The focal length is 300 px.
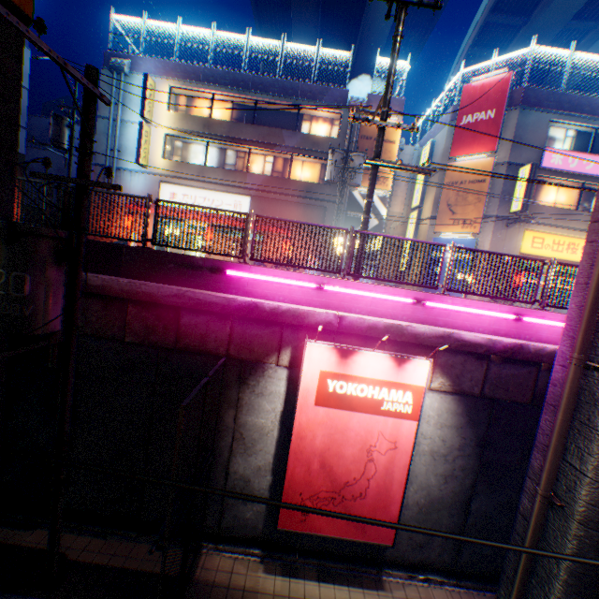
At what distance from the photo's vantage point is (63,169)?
29.6 m

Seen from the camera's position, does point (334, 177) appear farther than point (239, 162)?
No

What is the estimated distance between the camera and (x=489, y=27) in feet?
87.9

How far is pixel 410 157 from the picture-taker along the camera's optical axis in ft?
75.0

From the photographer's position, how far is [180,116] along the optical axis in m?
19.4

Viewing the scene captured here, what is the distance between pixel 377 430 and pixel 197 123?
21.0 m

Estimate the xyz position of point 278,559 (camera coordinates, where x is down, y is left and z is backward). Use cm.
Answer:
(643, 52, -741)

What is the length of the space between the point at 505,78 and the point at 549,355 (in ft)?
59.4

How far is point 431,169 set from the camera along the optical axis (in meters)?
7.74

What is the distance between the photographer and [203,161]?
67.8ft

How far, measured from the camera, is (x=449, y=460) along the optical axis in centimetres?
726

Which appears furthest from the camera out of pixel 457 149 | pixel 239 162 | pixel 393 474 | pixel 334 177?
pixel 239 162

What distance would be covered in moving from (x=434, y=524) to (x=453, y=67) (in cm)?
4384

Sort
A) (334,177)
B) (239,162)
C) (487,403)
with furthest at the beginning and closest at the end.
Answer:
(239,162)
(334,177)
(487,403)

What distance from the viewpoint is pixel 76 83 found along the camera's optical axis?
16922mm

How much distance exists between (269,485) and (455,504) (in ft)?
15.1

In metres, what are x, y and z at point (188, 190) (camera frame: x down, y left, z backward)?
(-7.31, 7.44, -20.08)

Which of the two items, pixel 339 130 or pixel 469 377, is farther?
pixel 339 130

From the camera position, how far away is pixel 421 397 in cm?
643

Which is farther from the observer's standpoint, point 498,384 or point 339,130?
point 339,130

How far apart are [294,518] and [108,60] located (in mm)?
26592

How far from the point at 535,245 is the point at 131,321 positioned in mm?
20896

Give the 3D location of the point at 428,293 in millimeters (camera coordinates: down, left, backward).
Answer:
(-146, -3078, -7164)
